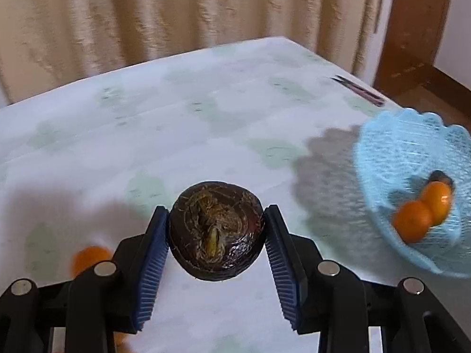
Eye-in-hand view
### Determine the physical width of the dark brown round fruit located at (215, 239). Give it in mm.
35mm

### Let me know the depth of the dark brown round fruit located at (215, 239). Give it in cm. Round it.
10cm

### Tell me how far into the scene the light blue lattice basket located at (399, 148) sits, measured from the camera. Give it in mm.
295mm

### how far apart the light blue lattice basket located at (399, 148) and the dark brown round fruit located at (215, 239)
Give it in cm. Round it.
29cm

